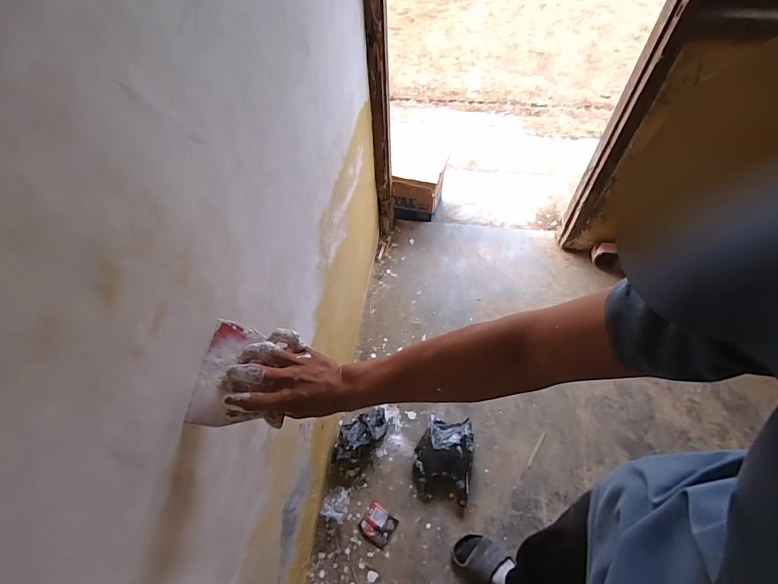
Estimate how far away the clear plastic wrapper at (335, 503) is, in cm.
114.6
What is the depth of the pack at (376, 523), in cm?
112.5
